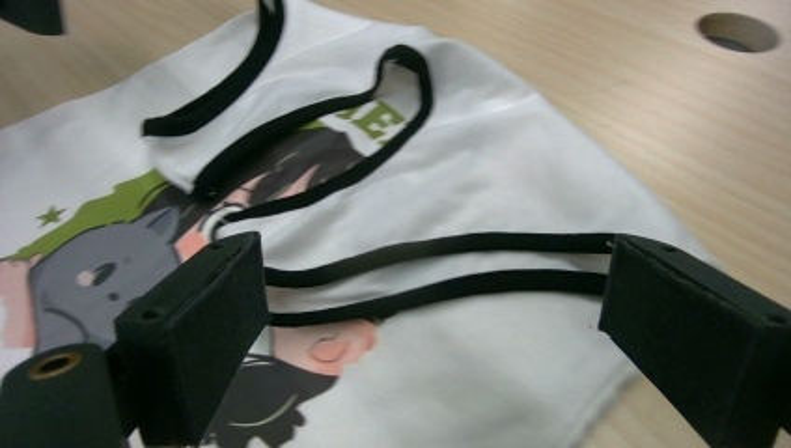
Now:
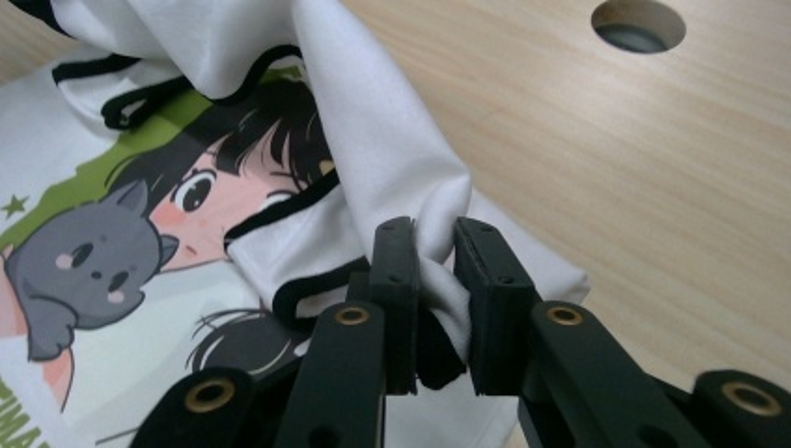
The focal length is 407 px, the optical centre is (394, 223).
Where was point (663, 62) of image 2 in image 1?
[763, 59]
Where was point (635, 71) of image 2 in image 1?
[740, 63]
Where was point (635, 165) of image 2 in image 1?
[748, 127]
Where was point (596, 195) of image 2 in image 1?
[716, 145]
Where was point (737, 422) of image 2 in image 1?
on the gripper
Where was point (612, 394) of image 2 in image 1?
on the gripper
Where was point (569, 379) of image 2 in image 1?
on the gripper
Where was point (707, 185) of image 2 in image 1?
out of view
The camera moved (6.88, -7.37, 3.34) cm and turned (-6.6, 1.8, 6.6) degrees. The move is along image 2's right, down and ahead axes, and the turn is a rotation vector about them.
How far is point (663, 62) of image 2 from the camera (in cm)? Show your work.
Match in image 1: (763, 59)
Lens distortion: small
Corrected for the turn = (763, 59) rotated by (6.6, -1.8, -6.6) degrees = (737, -36)
Parallax in y = -36 - 62 = -98 px
Pixels from centre = -36 - 223 = -259 px
Depth = (focal length * move down - pixels from centre * move ahead) / parallax = (407 * (-7.37) - (-259) * 3.34) / (-98) = (-2999.59 - (-865.06)) / (-98) = -2134.53 / (-98) = 21.8 cm
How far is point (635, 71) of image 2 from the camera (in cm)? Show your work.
Match in image 1: (740, 63)
Lens distortion: small
Corrected for the turn = (740, 63) rotated by (6.6, -1.8, -6.6) degrees = (714, -29)
Parallax in y = -29 - 71 = -100 px
Pixels from centre = -29 - 223 = -252 px
Depth = (focal length * move down - pixels from centre * move ahead) / parallax = (407 * (-7.37) - (-252) * 3.34) / (-100) = (-2999.59 - (-841.68)) / (-100) = -2157.91 / (-100) = 21.6 cm
